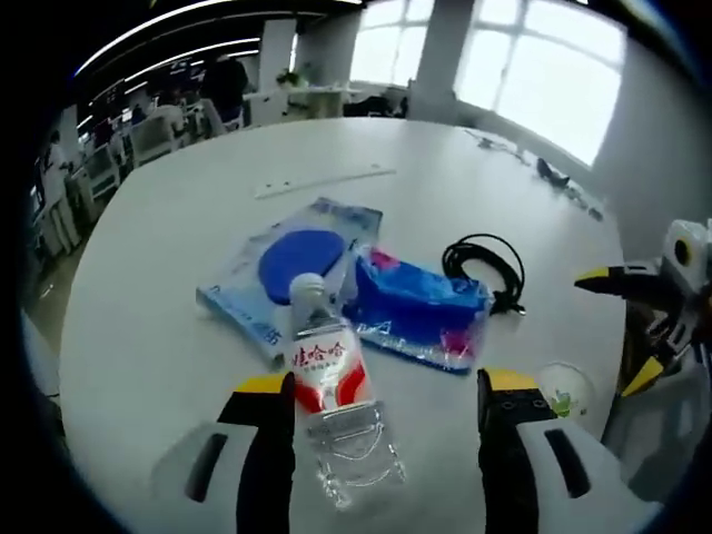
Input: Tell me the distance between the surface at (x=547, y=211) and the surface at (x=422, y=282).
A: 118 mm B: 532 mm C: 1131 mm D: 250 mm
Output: B
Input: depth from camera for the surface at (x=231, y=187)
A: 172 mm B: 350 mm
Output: B
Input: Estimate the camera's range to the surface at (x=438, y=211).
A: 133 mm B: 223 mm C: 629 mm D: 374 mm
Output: D
